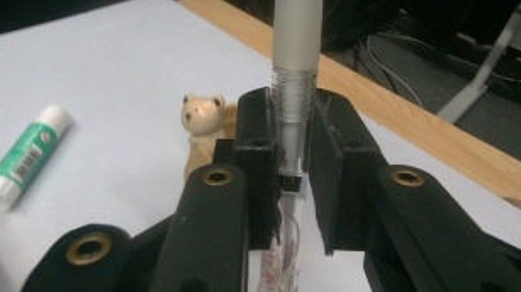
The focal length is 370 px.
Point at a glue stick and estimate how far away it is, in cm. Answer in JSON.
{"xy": [12, 174], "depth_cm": 27.1}
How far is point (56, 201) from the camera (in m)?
0.283
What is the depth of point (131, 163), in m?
0.320
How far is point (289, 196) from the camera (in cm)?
9.4
